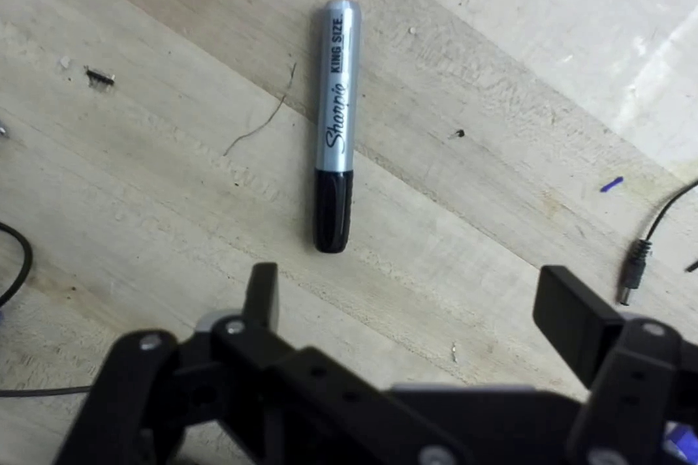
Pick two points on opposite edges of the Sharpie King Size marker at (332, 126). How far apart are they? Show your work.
True size ≈ 1.9 cm
Endpoints: (318, 126), (353, 127)
Size in pixels = √((353 − 318)² + (127 − 126)²) = 35 px
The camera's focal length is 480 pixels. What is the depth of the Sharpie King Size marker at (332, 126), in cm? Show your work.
Depth = focal length × true size / size in pixels = 480 × 1.9 / 35 = 26.1 cm
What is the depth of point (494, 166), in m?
0.289
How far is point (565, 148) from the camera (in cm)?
28.7
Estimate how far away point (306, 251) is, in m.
0.302
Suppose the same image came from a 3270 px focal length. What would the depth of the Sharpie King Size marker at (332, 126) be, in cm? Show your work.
Depth = focal length × true size / size in pixels = 3270 × 1.9 / 35 = 177.5 cm
